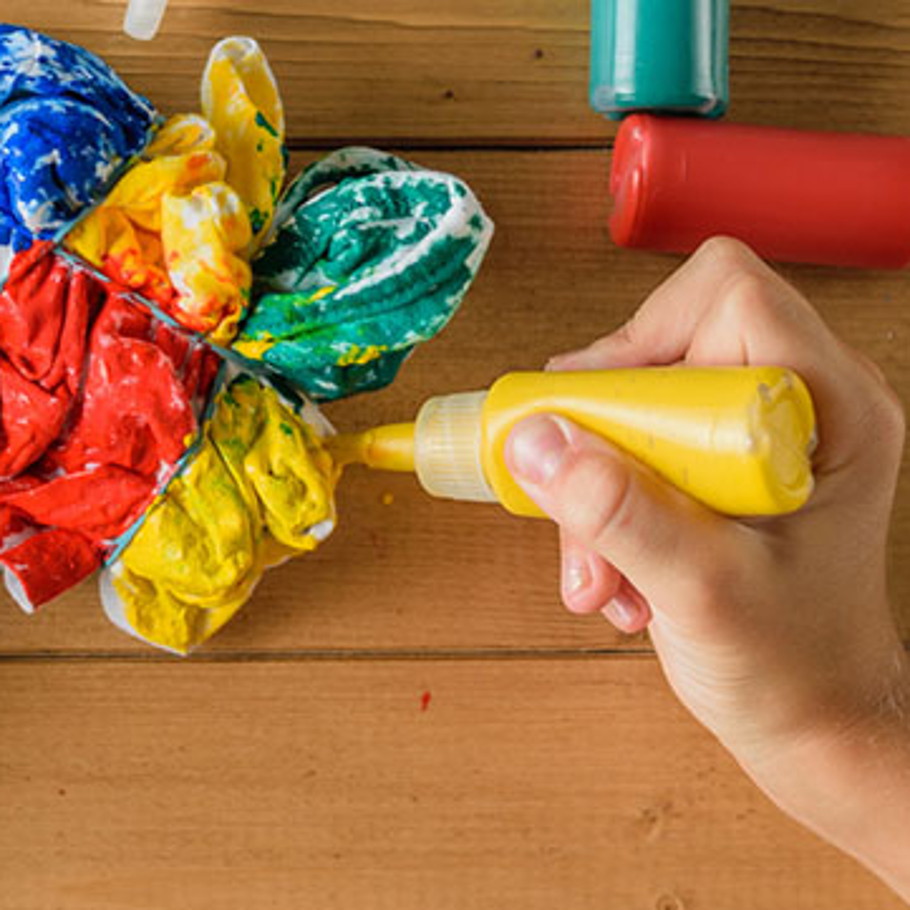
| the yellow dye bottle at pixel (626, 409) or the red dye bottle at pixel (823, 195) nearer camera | The yellow dye bottle |
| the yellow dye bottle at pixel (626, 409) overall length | 10.6 centimeters |
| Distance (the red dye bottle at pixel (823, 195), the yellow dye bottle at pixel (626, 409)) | 13.6 centimeters |
